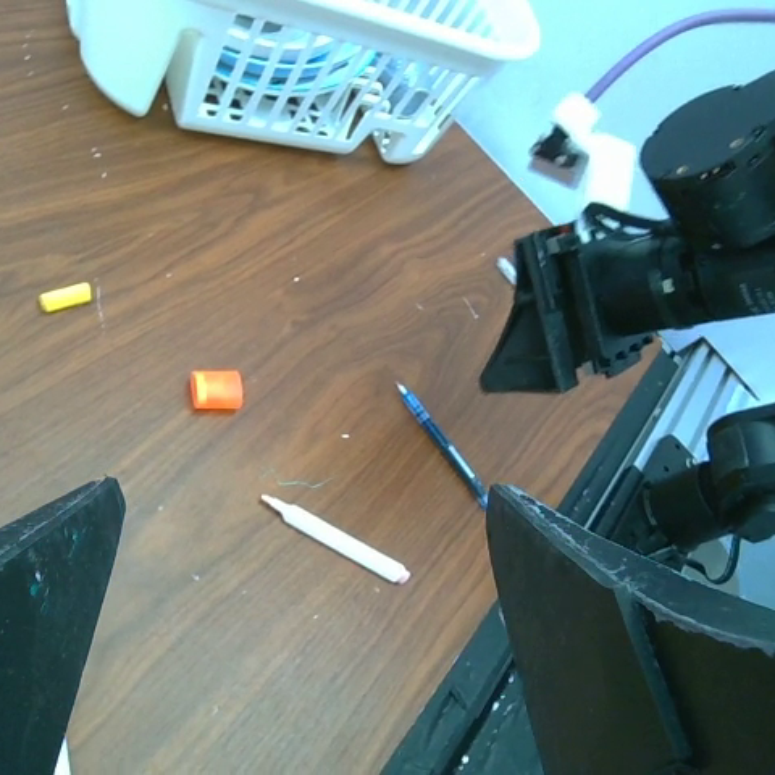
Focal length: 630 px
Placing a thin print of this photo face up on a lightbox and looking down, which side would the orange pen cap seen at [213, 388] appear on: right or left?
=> left
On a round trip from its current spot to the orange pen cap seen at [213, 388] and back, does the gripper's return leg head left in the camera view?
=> no
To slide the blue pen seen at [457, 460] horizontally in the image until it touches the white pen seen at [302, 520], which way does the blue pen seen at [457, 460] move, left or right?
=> left
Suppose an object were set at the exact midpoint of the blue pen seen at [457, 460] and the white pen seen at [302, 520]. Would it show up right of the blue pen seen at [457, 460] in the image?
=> no
